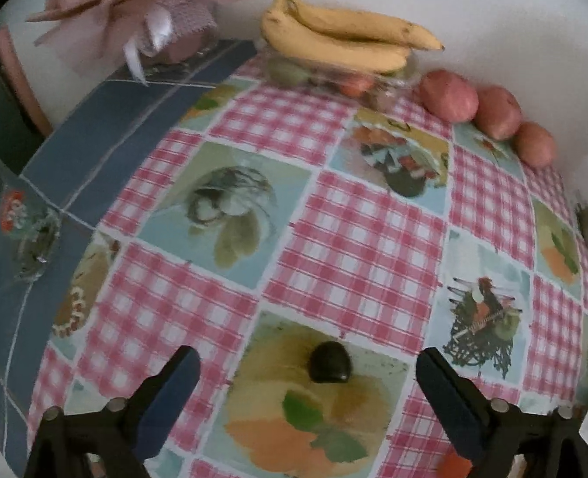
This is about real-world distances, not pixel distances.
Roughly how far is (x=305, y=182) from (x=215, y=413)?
0.631 feet

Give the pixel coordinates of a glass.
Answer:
(18,229)

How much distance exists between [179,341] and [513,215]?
13.65 inches

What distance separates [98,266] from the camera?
7.36 inches

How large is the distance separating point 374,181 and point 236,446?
0.780ft

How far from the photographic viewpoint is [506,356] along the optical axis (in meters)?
0.163

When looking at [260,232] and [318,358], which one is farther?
[260,232]

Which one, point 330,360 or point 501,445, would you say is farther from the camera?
point 330,360

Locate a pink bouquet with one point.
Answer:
(144,19)

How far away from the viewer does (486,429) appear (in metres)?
0.048

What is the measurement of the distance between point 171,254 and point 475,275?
0.257 metres

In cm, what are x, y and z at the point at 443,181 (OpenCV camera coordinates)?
(14.8, -6.2, 23.7)

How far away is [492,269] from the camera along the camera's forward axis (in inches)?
7.82

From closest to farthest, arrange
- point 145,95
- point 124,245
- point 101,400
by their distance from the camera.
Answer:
1. point 101,400
2. point 124,245
3. point 145,95

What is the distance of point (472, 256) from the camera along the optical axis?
203 mm

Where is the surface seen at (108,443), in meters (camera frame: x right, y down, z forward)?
(-0.052, 0.052, 0.043)

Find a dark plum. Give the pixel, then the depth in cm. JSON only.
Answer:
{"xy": [330, 362], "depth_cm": 14.7}

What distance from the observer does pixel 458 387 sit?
0.069 m

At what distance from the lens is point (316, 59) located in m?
0.239

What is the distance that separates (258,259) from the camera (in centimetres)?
19.5
